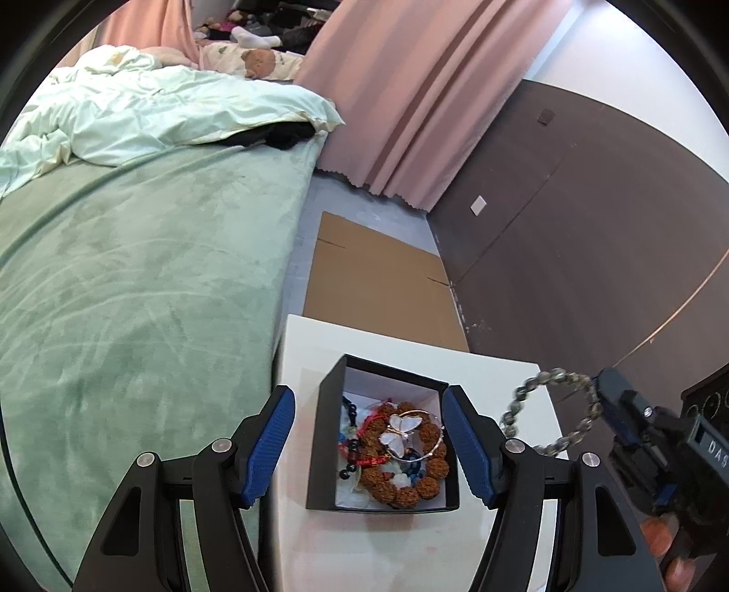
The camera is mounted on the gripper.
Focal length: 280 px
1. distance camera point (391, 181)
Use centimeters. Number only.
149
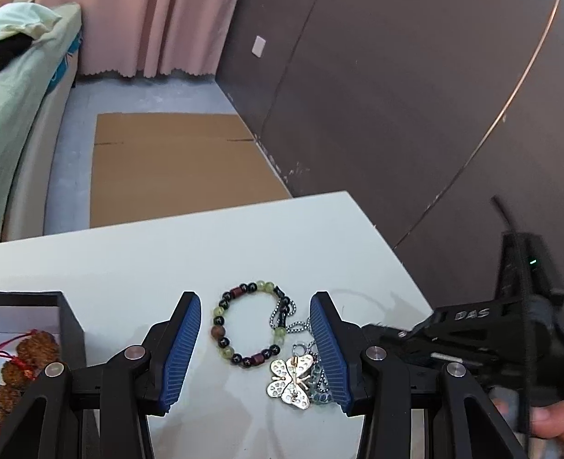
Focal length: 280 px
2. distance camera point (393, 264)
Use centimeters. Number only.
29
